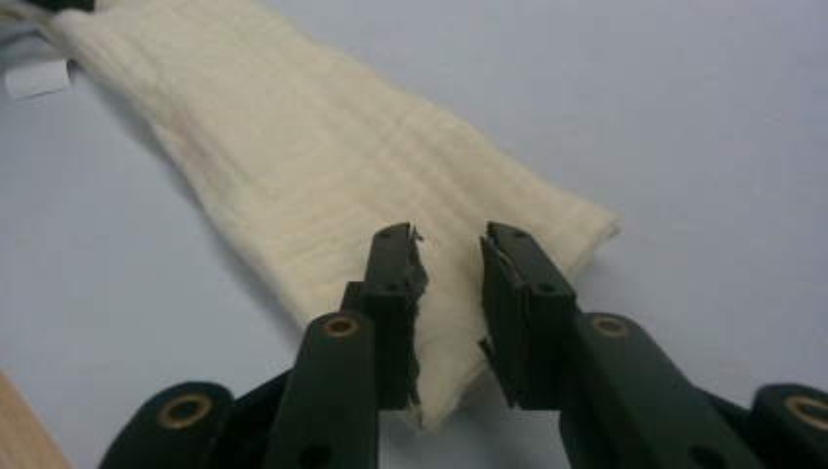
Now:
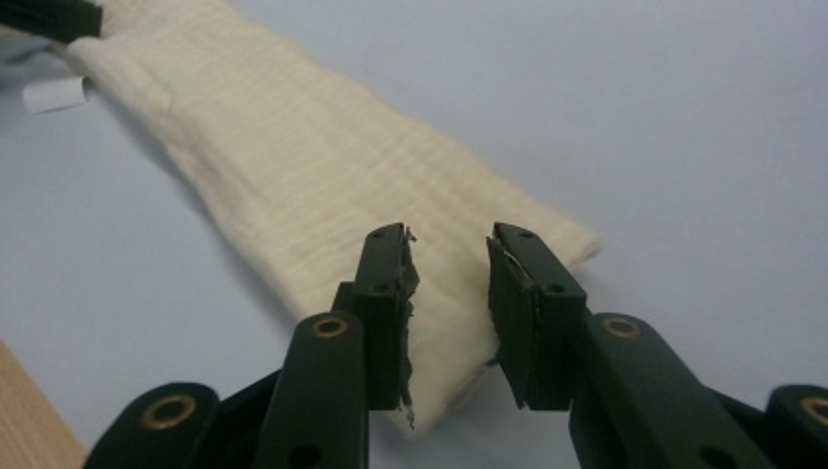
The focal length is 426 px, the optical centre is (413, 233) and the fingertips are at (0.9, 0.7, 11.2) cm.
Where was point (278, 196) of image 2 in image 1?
[274, 185]
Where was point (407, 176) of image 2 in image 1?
[408, 164]
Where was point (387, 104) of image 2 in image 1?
[387, 79]
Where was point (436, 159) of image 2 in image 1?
[437, 142]
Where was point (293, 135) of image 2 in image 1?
[288, 113]
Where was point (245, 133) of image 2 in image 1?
[237, 114]
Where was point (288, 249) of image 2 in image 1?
[284, 241]
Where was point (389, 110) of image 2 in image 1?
[389, 85]
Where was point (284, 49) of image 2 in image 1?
[278, 24]
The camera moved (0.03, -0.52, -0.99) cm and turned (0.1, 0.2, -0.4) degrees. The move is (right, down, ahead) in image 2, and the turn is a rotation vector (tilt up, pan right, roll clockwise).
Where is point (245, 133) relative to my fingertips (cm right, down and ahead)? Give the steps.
In image 1: (237, 114)
Lens distortion: small
Corrected for the turn = (237, 114) rotated by (-0.1, -0.2, 0.4) degrees = (236, 113)
Disparity in y = 113 - 133 = -20 px
Pixels from centre = 113 - 233 = -120 px
Depth = (focal length * move down - pixels from centre * move ahead) / disparity = (426 * (-0.52) - (-120) * (-0.99)) / (-20) = (-221.52 - 118.8) / (-20) = -340.32 / (-20) = 17.0 cm
Right of the camera = (x - centre x) * depth / focal length = (245 - 413) * 17.0 / 426 = -6.7 cm
Down from the camera = (y - centre y) * depth / focal length = (133 - 233) * 17.0 / 426 = -4.0 cm
From the fingertips = (right, down, depth) - fingertips = (-6.7, -4.0, 17.0) - (0.9, 0.7, 11.2) = (-7.6, -4.7, 5.8) cm
Between the fingers? no
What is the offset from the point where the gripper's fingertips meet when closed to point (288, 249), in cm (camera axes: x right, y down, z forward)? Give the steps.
In image 1: (284, 241)
Lens distortion: small
Corrected for the turn = (284, 241) rotated by (-0.1, -0.2, 0.4) degrees = (282, 241)
Disparity in y = 241 - 249 = -8 px, too small to triangulate
Depth ≈ 12.4 cm
Right of the camera = (x - centre x) * depth / focal length = (288 - 413) * 12.4 / 426 = -3.6 cm
Down from the camera = (y - centre y) * depth / focal length = (249 - 233) * 12.4 / 426 = 0.5 cm
From the fingertips = (right, down, depth) - fingertips = (-3.6, 0.5, 12.4) - (0.9, 0.7, 11.2) = (-4.5, -0.2, 1.2) cm
Between the fingers? maybe
